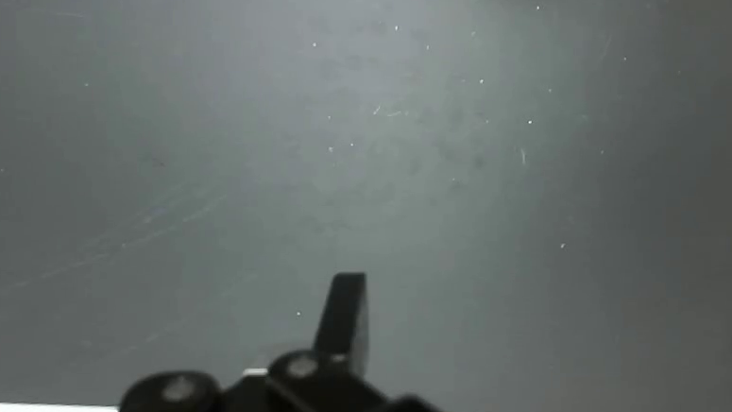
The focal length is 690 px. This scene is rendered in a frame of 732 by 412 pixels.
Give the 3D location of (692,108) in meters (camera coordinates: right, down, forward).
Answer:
(0.281, -0.084, 0.576)

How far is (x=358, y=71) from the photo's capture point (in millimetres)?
565

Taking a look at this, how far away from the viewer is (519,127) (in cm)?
58.6

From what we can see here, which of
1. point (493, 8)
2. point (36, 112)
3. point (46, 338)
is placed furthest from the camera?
point (46, 338)

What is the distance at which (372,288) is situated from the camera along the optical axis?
2.182 ft

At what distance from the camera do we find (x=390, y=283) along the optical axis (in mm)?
663

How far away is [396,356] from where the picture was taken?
0.71 meters

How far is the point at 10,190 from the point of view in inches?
24.28

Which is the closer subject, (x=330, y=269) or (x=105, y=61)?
(x=105, y=61)

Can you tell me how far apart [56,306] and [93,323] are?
36 mm

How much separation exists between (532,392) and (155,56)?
0.50 m

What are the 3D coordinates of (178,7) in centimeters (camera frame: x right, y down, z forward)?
(-14.0, -15.1, 54.3)

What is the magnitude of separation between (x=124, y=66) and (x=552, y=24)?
340 mm

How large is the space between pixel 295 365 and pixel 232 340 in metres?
0.60

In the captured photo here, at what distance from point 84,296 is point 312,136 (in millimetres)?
270

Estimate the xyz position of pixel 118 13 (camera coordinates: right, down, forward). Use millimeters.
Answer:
(-186, -145, 546)

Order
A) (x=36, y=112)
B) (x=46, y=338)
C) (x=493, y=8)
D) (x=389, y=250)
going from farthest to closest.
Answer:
(x=46, y=338), (x=389, y=250), (x=36, y=112), (x=493, y=8)

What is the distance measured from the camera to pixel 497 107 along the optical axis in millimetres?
577

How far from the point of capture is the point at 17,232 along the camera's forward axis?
636mm

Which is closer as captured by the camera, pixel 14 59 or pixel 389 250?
pixel 14 59

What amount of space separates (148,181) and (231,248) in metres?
0.09

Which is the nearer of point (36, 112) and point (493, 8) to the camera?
point (493, 8)

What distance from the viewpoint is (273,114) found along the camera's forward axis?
0.58 metres
